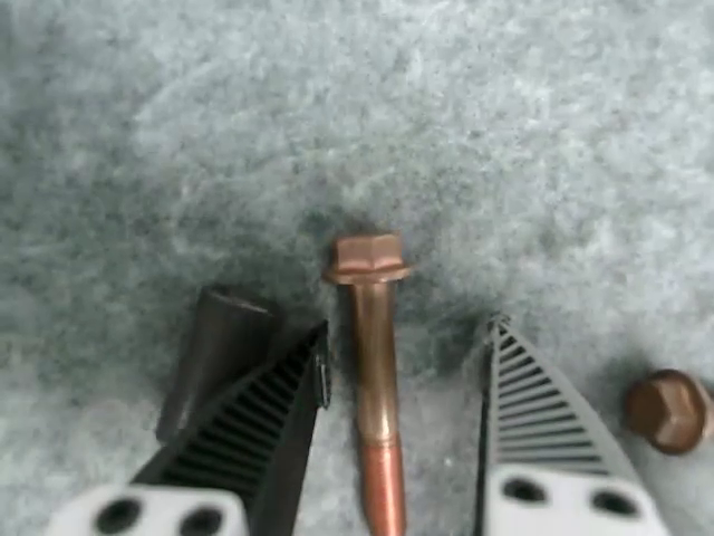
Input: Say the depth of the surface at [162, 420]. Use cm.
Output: about 10.5 cm
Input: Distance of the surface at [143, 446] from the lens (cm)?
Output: about 11.3 cm
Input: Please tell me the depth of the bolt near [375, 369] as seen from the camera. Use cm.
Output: about 11.0 cm
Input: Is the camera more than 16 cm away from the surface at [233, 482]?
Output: no
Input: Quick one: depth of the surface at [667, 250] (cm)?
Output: about 12.4 cm
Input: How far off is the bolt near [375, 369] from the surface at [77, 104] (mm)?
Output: about 84 mm
